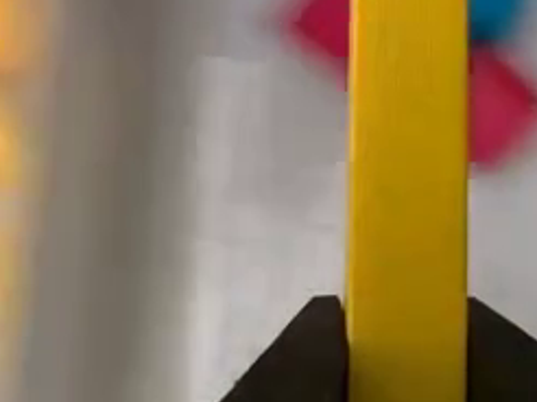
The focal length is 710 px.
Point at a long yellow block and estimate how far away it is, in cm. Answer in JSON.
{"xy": [404, 289], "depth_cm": 8.4}
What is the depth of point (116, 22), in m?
0.266
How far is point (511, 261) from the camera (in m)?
0.236
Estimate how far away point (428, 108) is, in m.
0.086
